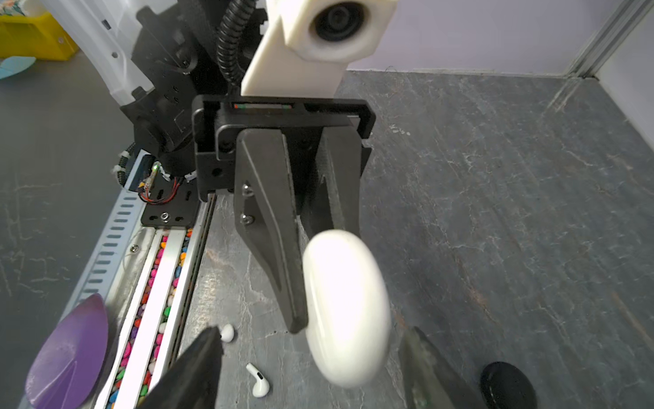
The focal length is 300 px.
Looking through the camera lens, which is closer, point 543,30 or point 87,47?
point 87,47

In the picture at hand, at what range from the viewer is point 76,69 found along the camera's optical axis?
1.763ft

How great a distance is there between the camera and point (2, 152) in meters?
0.434

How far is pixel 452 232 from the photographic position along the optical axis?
424 millimetres

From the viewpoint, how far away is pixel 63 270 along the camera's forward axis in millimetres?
360

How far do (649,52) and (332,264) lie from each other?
775 millimetres

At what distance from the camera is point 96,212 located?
0.399 m

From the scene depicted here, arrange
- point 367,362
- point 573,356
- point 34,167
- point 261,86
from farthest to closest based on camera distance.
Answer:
point 34,167, point 573,356, point 261,86, point 367,362

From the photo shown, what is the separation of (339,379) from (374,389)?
260 mm

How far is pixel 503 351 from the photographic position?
357 millimetres

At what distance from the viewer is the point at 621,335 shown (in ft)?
1.228

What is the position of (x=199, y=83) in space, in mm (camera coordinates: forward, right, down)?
(230, -104, -93)

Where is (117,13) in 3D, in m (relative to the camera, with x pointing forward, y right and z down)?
(0.217, -0.168, -0.143)

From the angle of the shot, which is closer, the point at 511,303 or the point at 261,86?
the point at 261,86

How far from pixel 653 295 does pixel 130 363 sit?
612mm

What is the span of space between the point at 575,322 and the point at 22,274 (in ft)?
2.161

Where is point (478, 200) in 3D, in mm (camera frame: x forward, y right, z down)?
(453, 220, -9)

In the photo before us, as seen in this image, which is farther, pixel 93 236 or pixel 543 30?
pixel 543 30

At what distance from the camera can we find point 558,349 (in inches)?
14.26

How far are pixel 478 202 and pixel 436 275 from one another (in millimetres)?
133

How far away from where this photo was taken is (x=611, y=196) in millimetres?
472

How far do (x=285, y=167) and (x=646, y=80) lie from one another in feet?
2.464

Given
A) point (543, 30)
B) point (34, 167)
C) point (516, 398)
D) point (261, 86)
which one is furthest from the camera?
point (543, 30)
